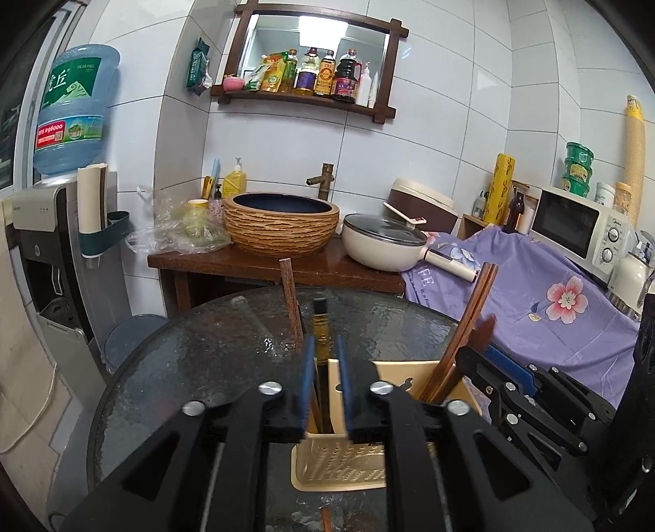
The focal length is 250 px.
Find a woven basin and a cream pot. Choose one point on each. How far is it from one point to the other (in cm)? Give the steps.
Woven basin: at (283, 224), depth ≈ 66.2 cm
Cream pot: at (385, 244), depth ≈ 70.3 cm
Gap across the image ≈ 28.8 cm
Depth gap = 70.3 − 66.2 = 4.1 cm
Total distance = √(gap across the image² + depth gap²) = √(28.8² + 4.1²) = 29.1 cm
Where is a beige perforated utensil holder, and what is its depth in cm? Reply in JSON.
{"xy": [339, 463], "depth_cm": 15.6}
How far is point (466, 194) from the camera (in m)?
1.118
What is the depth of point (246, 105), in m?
0.846
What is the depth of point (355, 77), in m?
0.753
